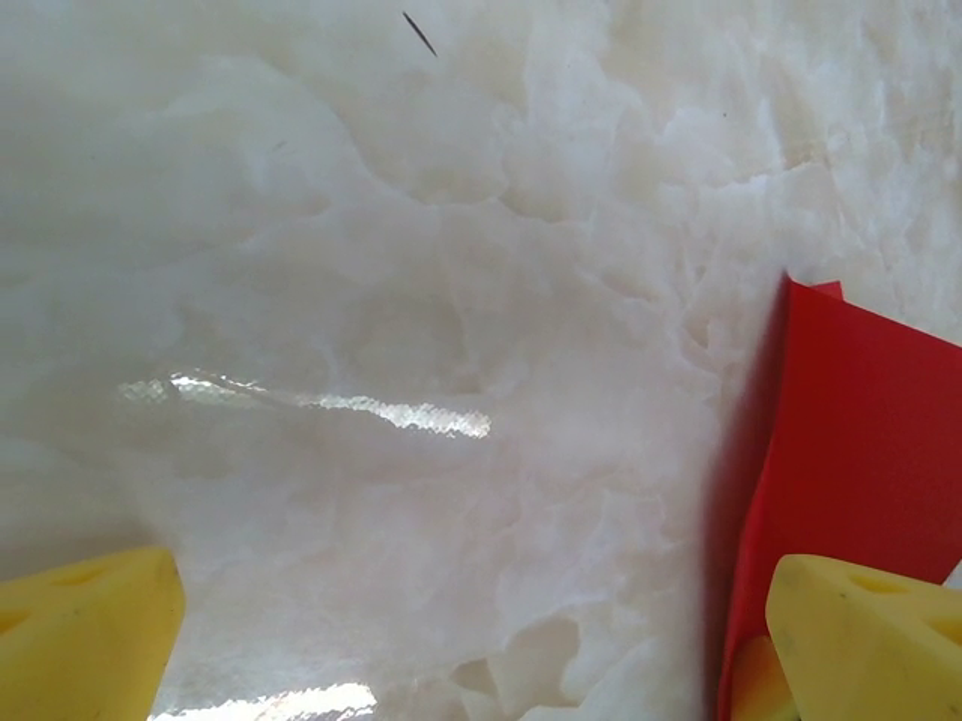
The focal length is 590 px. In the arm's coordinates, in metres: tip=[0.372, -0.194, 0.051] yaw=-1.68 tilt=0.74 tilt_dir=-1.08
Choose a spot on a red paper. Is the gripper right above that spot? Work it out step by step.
Red paper: at (860, 487)
Where the gripper would land: (366, 519)
Gap right in the image ≈ 0.154 m
Gap up in the image ≈ -0.009 m, ignoring height (the point only appears above the landing spot because of the viewpoint)
Image right, in the arm's axes = (cos(yaw), sin(yaw)) = (cos(-1.68), sin(-1.68)) = (-0.109, -0.994)
Image up, in the arm's axes = (-sin(yaw), cos(yaw)) = (0.994, -0.109)
Move = gap right × image right + gap up × image up = 0.154 × (-0.109, -0.994) + (-0.009) × (0.994, -0.109) = (-0.026, -0.152) m
Target = tip + move = (0.372, -0.194) + (-0.026, -0.152) = (0.346, -0.346) m
Length of the move = √((-0.026)² + (-0.152)²) = 0.154 m
Lined up (within 0.02 m)? 0.154 ≥ 0.02, so no
